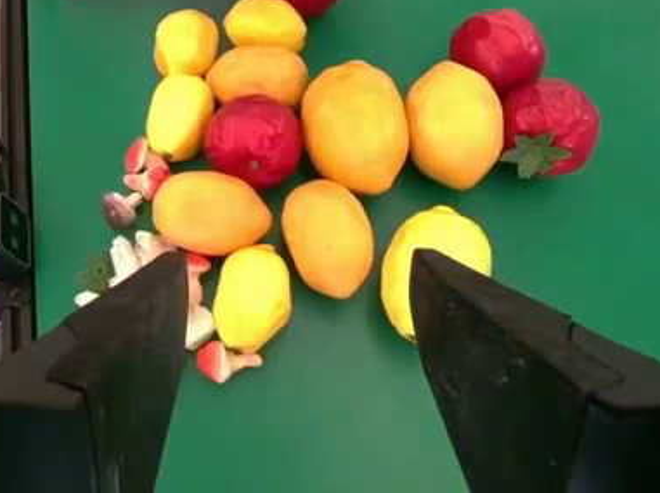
Operator: what's the forward distance to the fruit @ x=324, y=218 from the fingertips along the gripper's axis
Robot: 23.7 cm.
Operator: Distance from the jaw tips to the red strawberry @ x=551, y=115 along the approach axis?
Robot: 29.2 cm.
Operator: How much left-right adjustment before the fingers are lined up with the red strawberry @ x=551, y=115?
Robot: 20.0 cm to the right.
Operator: For alignment with the fruit @ x=324, y=218, is a left correction of the hand required? True or false?
Robot: False.
